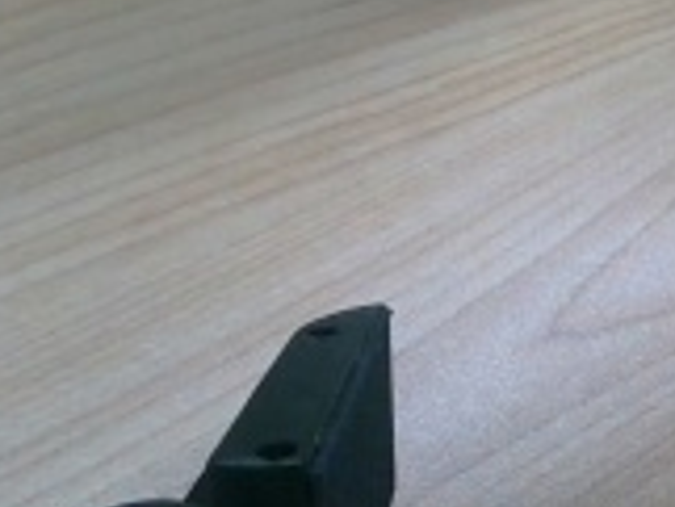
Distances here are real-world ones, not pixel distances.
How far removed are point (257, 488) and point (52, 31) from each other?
134mm

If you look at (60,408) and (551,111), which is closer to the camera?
(60,408)

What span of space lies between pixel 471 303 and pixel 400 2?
0.253 ft

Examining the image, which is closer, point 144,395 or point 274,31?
point 144,395

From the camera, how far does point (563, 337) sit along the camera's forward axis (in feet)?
0.455

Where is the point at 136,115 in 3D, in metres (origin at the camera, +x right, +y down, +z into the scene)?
(-0.034, -0.024, 0.170)

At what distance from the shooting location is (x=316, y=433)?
74 millimetres

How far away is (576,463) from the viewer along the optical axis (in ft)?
0.410

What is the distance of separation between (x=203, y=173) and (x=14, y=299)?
0.036m

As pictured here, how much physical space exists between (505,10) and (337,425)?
13.6 cm

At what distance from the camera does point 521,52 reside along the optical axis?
0.182 meters

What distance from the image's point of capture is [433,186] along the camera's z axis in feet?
0.522

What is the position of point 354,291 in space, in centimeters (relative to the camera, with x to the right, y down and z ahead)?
(0.3, 0.6, 14.5)

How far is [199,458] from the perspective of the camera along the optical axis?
12.7 cm

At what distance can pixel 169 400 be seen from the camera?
133mm

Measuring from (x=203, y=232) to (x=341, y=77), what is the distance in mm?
44

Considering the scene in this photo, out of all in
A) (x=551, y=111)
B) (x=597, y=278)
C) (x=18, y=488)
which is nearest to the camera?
(x=18, y=488)

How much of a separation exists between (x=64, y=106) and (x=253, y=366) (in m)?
0.064

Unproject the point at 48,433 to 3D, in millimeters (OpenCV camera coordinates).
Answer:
(-38, 25, 130)

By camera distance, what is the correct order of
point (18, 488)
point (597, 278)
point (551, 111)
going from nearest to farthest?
1. point (18, 488)
2. point (597, 278)
3. point (551, 111)

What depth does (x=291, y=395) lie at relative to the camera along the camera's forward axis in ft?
0.266

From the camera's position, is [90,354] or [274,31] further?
[274,31]

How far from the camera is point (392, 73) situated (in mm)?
178
